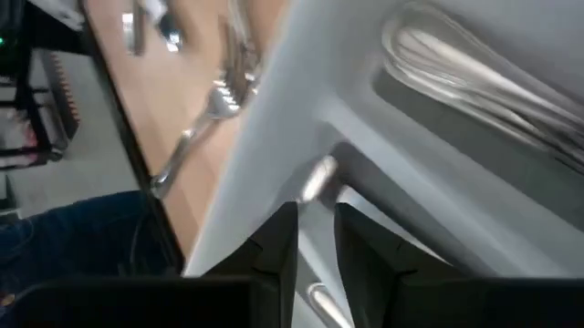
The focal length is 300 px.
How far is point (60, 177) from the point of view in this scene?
305.4 centimetres

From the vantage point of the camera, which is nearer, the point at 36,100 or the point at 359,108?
the point at 359,108

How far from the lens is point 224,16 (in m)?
0.176

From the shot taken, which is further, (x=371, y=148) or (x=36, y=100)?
(x=36, y=100)

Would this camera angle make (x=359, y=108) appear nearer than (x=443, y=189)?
No

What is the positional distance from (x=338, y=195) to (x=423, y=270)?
0.074m

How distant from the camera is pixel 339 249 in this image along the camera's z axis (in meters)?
0.100

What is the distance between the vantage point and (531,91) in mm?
89

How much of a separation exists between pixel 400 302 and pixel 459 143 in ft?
0.227

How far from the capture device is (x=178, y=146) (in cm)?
23.8

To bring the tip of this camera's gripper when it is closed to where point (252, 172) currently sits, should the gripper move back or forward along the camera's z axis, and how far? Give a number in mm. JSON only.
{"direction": "forward", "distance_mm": 24}

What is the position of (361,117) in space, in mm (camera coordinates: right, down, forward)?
(28, -17, 114)

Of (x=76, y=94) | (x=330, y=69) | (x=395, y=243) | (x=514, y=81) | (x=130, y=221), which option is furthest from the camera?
(x=76, y=94)

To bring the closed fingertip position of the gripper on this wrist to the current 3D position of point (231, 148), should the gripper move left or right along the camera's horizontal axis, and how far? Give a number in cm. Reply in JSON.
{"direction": "left", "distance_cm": 4.9}

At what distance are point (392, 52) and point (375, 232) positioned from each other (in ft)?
0.239

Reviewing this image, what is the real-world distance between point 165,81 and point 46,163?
12.212ft

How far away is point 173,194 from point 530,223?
244mm

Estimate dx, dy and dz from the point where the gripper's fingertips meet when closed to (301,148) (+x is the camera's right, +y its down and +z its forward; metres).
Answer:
(-0.006, -0.025, 0.022)

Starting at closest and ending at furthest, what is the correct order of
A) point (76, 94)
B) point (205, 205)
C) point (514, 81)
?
point (514, 81) → point (205, 205) → point (76, 94)

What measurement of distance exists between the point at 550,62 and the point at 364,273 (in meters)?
0.079

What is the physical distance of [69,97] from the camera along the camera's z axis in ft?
8.888

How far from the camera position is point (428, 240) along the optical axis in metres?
0.108

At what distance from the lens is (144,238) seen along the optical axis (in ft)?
0.911

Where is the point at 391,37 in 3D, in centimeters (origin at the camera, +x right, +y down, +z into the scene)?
(3.8, -4.7, 11.2)

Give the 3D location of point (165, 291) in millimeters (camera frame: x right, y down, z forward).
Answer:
(-14, 15, 34)

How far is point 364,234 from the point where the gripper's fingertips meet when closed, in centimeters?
3.3

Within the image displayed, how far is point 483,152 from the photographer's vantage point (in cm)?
10.2
